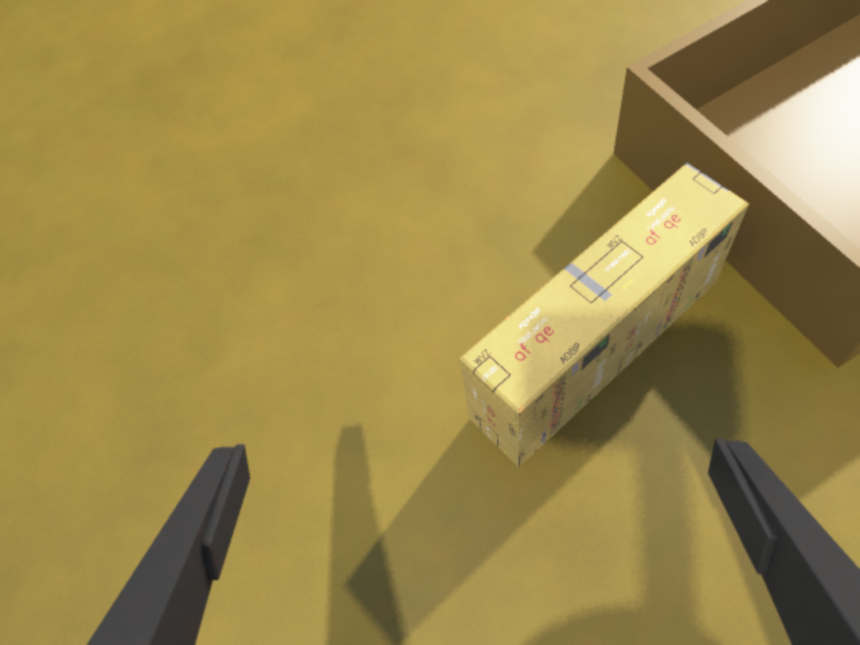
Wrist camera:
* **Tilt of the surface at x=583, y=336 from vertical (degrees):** 90
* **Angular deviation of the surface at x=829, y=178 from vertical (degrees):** 90
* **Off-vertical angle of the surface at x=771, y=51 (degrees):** 0
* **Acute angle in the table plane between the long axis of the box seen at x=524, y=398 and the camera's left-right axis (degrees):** 42
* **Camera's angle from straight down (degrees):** 30
